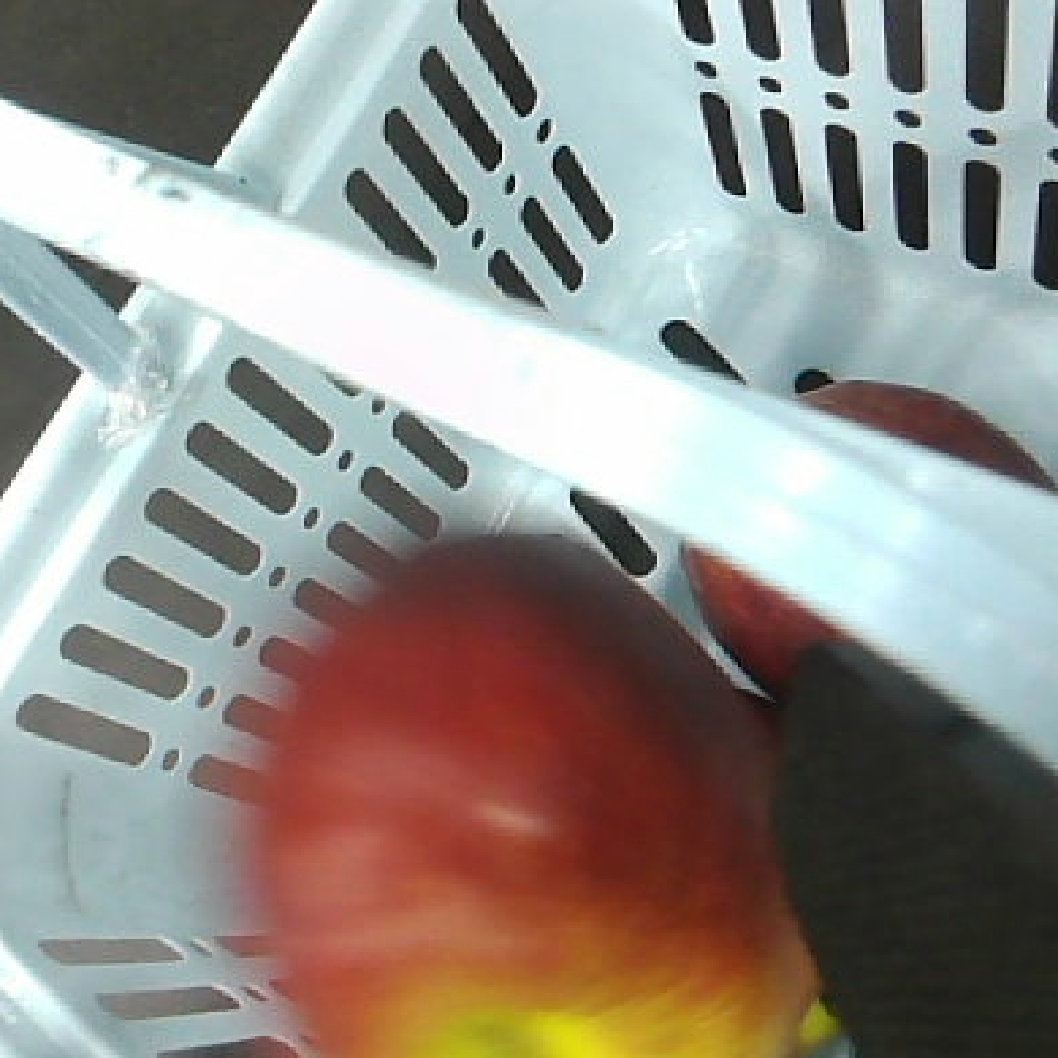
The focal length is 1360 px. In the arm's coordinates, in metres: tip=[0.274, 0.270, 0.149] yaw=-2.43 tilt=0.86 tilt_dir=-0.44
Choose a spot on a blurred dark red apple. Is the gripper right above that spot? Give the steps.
Blurred dark red apple: pixel (519, 845)
Where the gripper would land: (549, 830)
Gap right in the picture: about -0.003 m
Gap up in the picture: about -0.001 m
Picture right, in the arm's axes = (cos(yaw), sin(yaw)) = (cos(-2.43), sin(-2.43)) = (-0.757, -0.653)
Picture up, in the arm's axes = (-sin(yaw), cos(yaw)) = (0.653, -0.757)
Move = gap right * picture right + gap up * picture up = -0.003 * (-0.757, -0.653) + (-0.001) * (0.653, -0.757) = (0.002, 0.003) m
Target = tip + move = (0.274, 0.270) + (0.002, 0.003) = (0.276, 0.273) m
Distance to move = sqrt(0.002^2 + 0.003^2) = 0.004 m
Lined up (within 0.02 m)? 0.004 < 0.02, so yes
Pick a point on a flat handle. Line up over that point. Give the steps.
Flat handle: pixel (560, 427)
Where the gripper would land: (549, 830)
Gap right in the picture: about 0.021 m
Gap up in the picture: about 0.029 m
Picture right, in the arm's axes = (cos(yaw), sin(yaw)) = (cos(-2.43), sin(-2.43)) = (-0.757, -0.653)
Picture up, in the arm's axes = (-sin(yaw), cos(yaw)) = (0.653, -0.757)
Move = gap right * picture right + gap up * picture up = 0.021 * (-0.757, -0.653) + 0.029 * (0.653, -0.757) = (0.003, -0.036) m
Target = tip + move = (0.274, 0.270) + (0.003, -0.036) = (0.277, 0.234) m
Distance to move = sqrt(0.003^2 + (-0.036)^2) = 0.036 m
Already lined up (within 0.02 m)? 0.036 >= 0.02, so no
